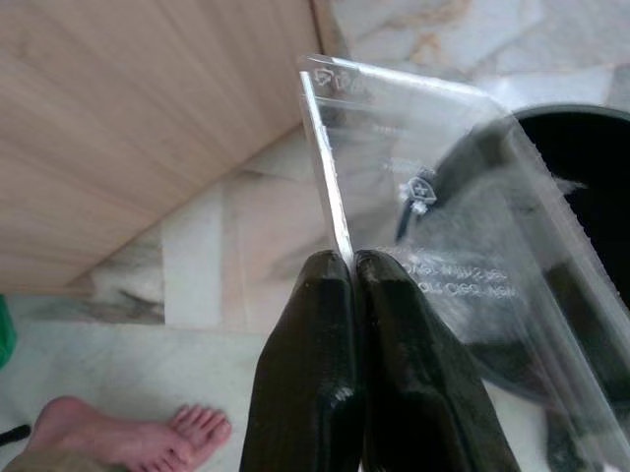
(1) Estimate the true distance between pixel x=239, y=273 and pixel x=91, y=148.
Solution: 32.6 cm
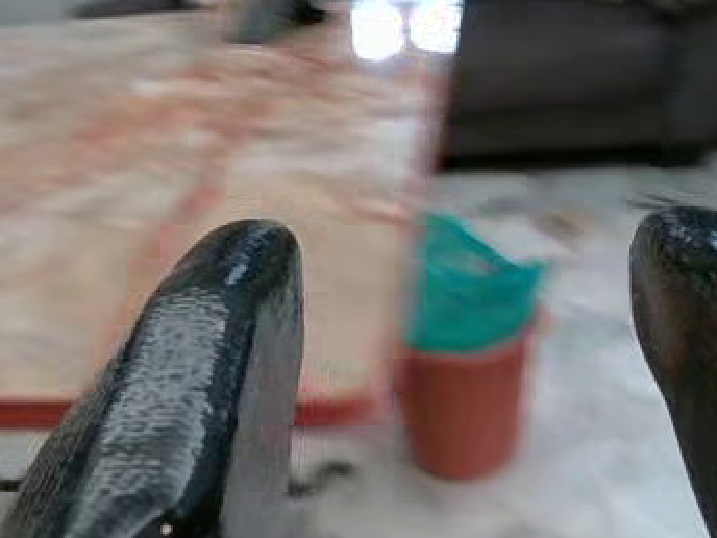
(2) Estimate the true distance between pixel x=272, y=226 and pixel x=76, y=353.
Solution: 31.6 cm
